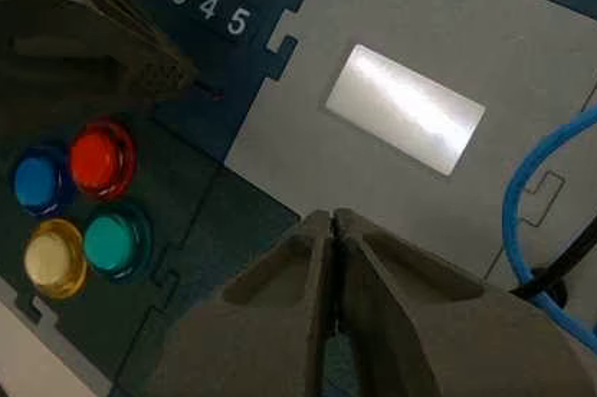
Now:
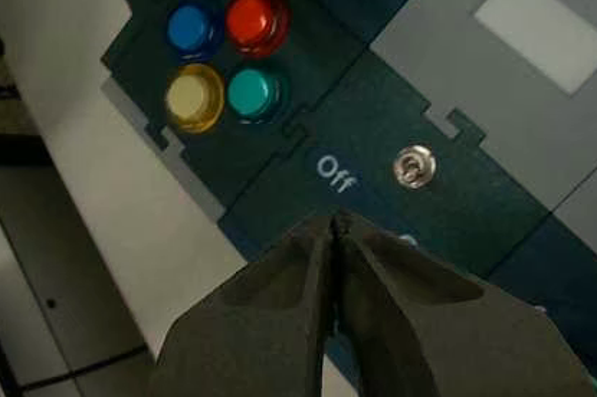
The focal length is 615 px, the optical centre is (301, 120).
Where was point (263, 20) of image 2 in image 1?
[108, 157]
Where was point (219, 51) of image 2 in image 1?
[70, 200]
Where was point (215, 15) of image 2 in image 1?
[59, 160]
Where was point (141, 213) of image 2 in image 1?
[66, 380]
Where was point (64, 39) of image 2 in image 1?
out of view
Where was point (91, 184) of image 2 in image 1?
[9, 357]
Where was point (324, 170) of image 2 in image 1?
hidden
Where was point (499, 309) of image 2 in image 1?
on the gripper
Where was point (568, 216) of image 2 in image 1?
hidden
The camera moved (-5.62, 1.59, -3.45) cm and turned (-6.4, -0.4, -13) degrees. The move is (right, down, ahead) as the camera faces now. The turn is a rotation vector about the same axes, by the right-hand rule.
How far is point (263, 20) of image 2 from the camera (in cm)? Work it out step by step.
In image 1: (108, 157)
Lens distortion: small
Without the rotation = (108, 157) rotated by (6.4, 0.4, 13) degrees = (116, 45)
Parallax in x = 116 - 263 = -147 px
Pixels from centre = 116 - 301 = -185 px
Depth = (focal length * move right - pixels from centre * move ahead) / parallax = (615 * (-5.62) - (-185) * (-3.45)) / (-147) = (-3456.3 - 638.25) / (-147) = -4094.55 / (-147) = 27.9 cm
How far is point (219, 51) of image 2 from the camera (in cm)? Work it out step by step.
In image 1: (70, 200)
Lens distortion: small
Without the rotation = (70, 200) rotated by (6.4, 0.4, 13) degrees = (71, 78)
Parallax in x = 71 - 219 = -148 px
Pixels from centre = 71 - 301 = -230 px
Depth = (focal length * move right - pixels from centre * move ahead) / parallax = (615 * (-5.62) - (-230) * (-3.45)) / (-148) = (-3456.3 - 793.5) / (-148) = -4249.8 / (-148) = 28.7 cm
